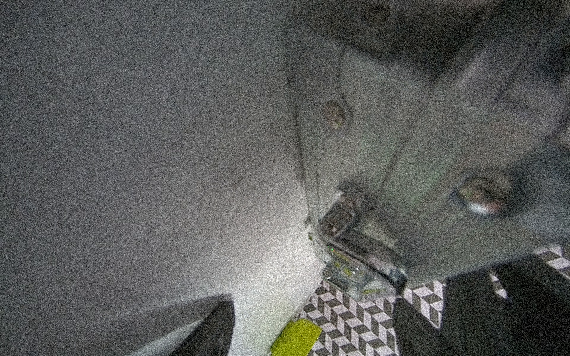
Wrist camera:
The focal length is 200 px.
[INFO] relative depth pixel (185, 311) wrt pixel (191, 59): 0.039 m
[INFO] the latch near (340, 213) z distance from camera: 0.062 m
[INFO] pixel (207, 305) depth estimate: 0.081 m
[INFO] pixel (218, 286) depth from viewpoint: 0.079 m
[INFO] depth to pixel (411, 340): 0.073 m
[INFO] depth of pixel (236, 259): 0.079 m
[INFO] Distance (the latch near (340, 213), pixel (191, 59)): 0.051 m
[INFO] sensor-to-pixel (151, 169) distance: 0.036 m
